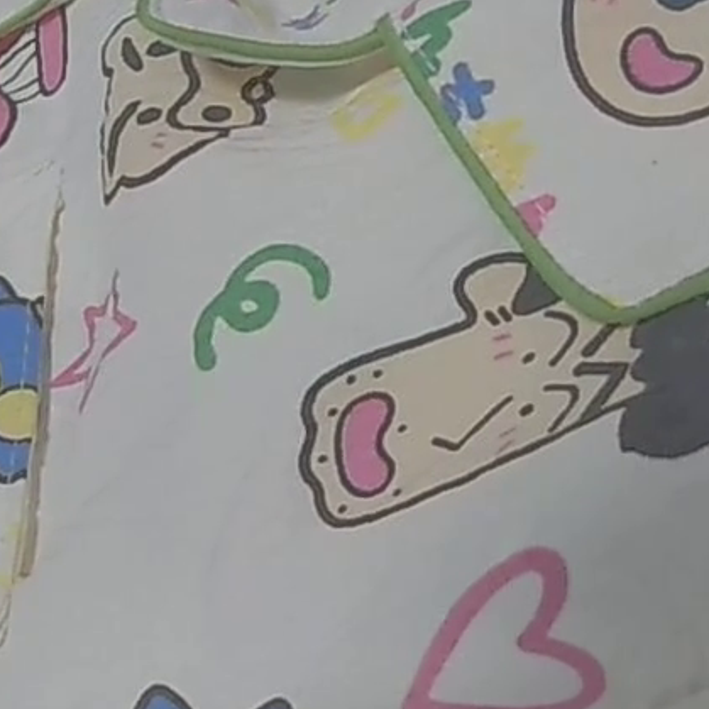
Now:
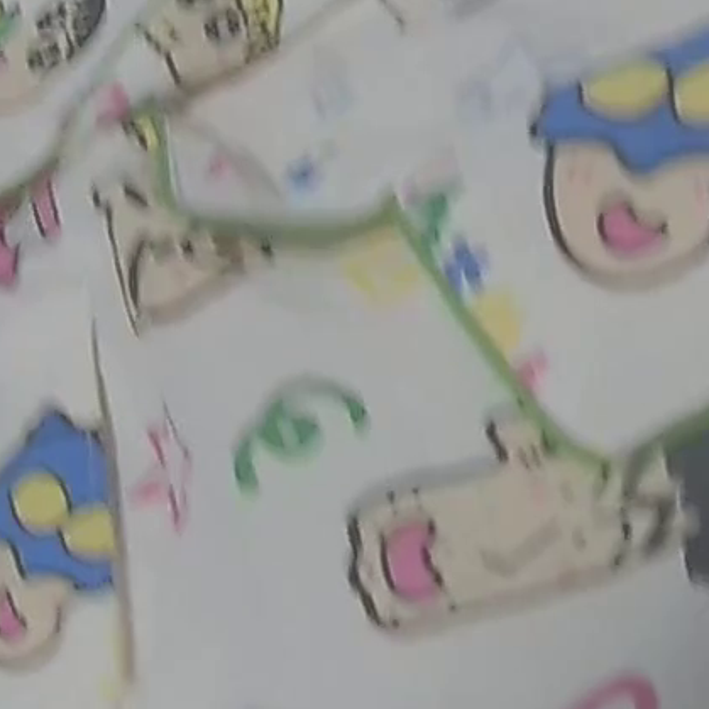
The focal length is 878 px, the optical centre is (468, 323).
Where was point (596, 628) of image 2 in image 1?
[516, 501]
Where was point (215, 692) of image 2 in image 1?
[98, 574]
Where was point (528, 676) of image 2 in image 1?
[419, 550]
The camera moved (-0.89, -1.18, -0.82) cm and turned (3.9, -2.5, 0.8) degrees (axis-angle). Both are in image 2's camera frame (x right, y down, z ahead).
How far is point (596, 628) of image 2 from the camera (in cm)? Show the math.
In image 1: (516, 501)
Lens distortion: too large to triangulate
Estimated depth ≈ 11.2 cm
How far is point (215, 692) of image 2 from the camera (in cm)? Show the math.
In image 1: (98, 574)
Lens distortion: too large to triangulate
Estimated depth ≈ 12.8 cm
